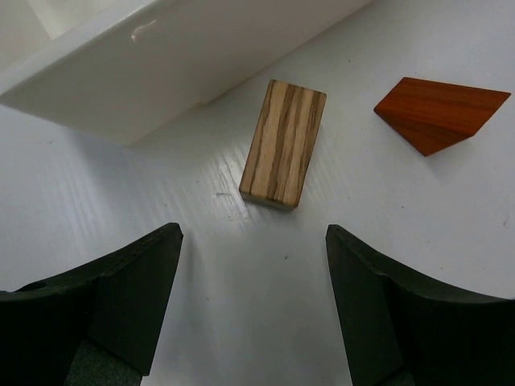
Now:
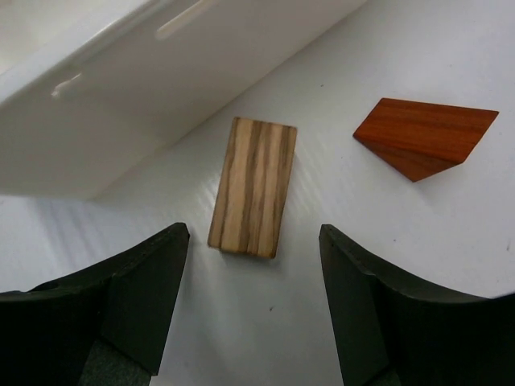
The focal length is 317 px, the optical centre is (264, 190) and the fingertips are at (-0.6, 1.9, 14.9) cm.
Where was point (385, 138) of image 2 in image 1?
[403, 112]
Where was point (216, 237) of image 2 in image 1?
[247, 184]
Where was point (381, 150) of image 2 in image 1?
[398, 124]
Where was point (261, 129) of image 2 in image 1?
[294, 92]
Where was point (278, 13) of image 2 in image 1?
out of view
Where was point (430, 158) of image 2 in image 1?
[443, 131]
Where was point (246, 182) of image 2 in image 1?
[278, 138]
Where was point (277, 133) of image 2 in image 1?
[308, 97]
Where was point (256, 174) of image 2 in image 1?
[287, 131]
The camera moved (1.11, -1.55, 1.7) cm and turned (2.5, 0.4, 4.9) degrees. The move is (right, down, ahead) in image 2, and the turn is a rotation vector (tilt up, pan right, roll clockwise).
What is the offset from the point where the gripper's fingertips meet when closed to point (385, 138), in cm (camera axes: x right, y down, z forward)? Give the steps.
Match in image 1: (403, 112)
Lens distortion: small
Corrected for the turn = (403, 112) rotated by (-2.5, -0.4, -4.9) degrees = (392, 115)
Parallax in y = 115 - 138 = -23 px
Pixels from centre = 115 - 190 = -75 px
Depth = (focal length * move down - pixels from centre * move ahead) / parallax = (317 * (-1.55) - (-75) * 1.7) / (-23) = (-491.35 - (-127.5)) / (-23) = -363.85 / (-23) = 15.8 cm
Right of the camera = (x - centre x) * depth / focal length = (385 - 264) * 15.8 / 317 = 6.0 cm
Down from the camera = (y - centre y) * depth / focal length = (138 - 190) * 15.8 / 317 = -2.6 cm
Offset = (right, down, depth) - fingertips = (6.0, -2.6, 15.8) - (-0.6, 1.9, 14.9) = (6.6, -4.5, 0.9) cm
Between the fingers? no
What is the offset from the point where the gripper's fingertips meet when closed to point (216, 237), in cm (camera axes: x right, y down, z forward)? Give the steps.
Match in image 1: (247, 184)
Lens distortion: small
Corrected for the turn = (247, 184) rotated by (-2.5, -0.4, -4.9) degrees = (245, 199)
Parallax in y = 199 - 237 = -38 px
Pixels from centre = 199 - 190 = 9 px
Depth = (focal length * move down - pixels from centre * move ahead) / parallax = (317 * (-1.55) - 9 * 1.7) / (-38) = (-491.35 - 15.3) / (-38) = -506.65 / (-38) = 13.3 cm
Right of the camera = (x - centre x) * depth / focal length = (216 - 264) * 13.3 / 317 = -2.0 cm
Down from the camera = (y - centre y) * depth / focal length = (237 - 190) * 13.3 / 317 = 2.0 cm
Offset = (right, down, depth) - fingertips = (-2.0, 2.0, 13.3) - (-0.6, 1.9, 14.9) = (-1.4, 0.1, -1.6) cm
Between the fingers? maybe
